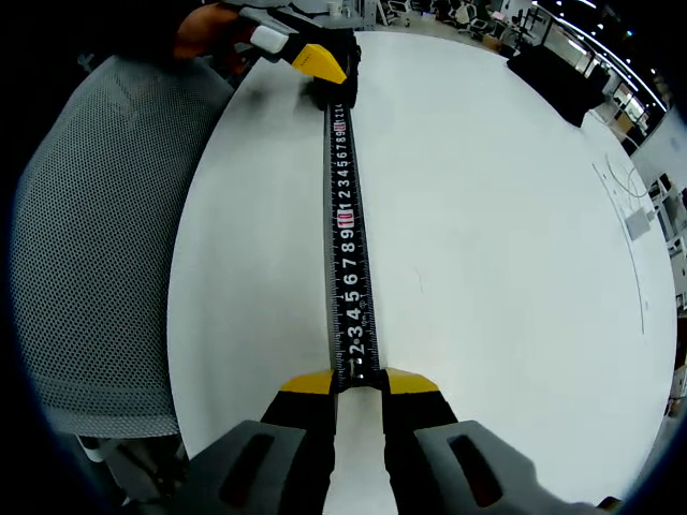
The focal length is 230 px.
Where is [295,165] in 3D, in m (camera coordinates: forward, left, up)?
(0.174, 0.047, 0.081)

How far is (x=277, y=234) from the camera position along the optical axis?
0.154 m

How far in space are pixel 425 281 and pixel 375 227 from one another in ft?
0.162

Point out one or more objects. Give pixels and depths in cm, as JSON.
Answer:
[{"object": "flat numbered blade", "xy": [345, 215], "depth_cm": 14.5}]

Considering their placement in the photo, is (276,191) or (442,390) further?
(276,191)

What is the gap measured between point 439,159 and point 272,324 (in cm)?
18.5

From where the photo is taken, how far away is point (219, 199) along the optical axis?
16.8 cm

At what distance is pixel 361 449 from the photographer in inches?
4.25

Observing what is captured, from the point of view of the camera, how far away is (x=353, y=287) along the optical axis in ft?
0.423

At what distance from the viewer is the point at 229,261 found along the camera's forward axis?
0.490ft

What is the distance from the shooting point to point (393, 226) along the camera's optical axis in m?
0.153

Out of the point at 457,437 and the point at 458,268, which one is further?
the point at 458,268

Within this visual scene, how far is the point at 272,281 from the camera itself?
0.144 m

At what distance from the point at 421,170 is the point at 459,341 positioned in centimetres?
13.3

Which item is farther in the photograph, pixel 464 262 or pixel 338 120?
pixel 338 120

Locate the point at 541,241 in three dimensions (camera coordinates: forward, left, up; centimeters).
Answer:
(14.8, -16.5, 1.9)

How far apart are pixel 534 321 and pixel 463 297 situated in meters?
0.069

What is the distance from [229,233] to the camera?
0.156m
